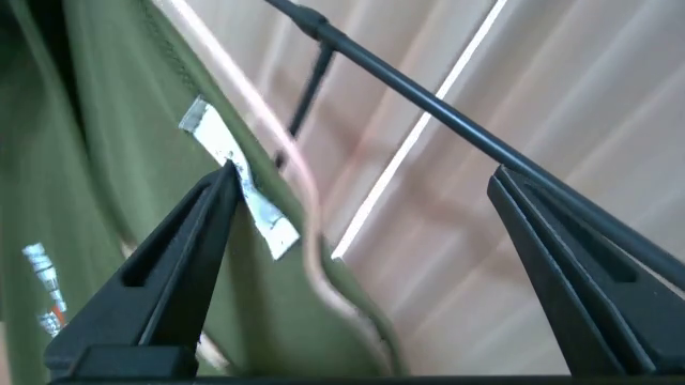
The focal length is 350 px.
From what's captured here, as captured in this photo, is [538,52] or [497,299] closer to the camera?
[538,52]

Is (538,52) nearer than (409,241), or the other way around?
(538,52)

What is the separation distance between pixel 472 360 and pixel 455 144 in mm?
507

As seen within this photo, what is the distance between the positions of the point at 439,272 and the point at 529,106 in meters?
0.37

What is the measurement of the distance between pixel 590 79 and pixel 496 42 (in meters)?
0.14

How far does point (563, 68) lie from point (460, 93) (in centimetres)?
14.5

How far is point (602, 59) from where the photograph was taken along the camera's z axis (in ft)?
1.53

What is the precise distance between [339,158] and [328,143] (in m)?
0.04

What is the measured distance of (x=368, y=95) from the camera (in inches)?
25.92

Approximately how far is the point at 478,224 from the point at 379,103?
295 millimetres

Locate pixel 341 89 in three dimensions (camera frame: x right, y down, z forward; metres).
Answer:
(0.004, -0.203, 0.680)

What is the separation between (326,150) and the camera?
763 mm

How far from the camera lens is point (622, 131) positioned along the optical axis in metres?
0.49

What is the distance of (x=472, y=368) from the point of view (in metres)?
0.80

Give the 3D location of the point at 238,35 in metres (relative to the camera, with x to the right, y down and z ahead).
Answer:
(-0.226, -0.351, 0.771)

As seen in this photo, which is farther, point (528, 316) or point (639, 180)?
point (528, 316)

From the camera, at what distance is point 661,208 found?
0.50 metres

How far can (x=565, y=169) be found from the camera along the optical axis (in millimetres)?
547

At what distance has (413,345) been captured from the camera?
0.86 meters

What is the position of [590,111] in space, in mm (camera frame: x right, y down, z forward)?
(362, -117, 497)

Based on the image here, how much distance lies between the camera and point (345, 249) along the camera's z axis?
2.802ft
